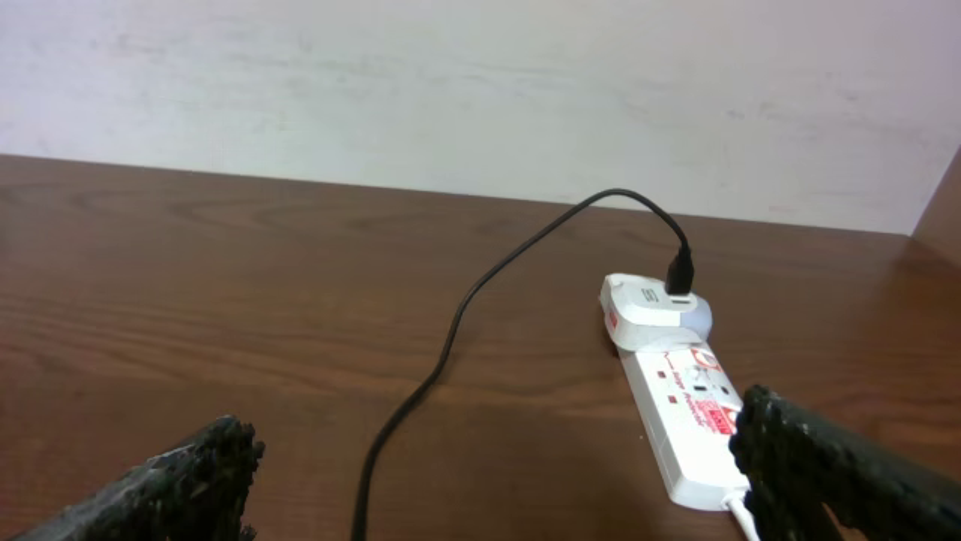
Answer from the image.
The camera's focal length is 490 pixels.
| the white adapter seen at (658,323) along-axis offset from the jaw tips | 21.6 cm. |
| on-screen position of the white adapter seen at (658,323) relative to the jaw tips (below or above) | Above. |
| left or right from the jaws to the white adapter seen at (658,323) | Right. |
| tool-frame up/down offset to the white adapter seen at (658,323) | Down 10.2 cm. |
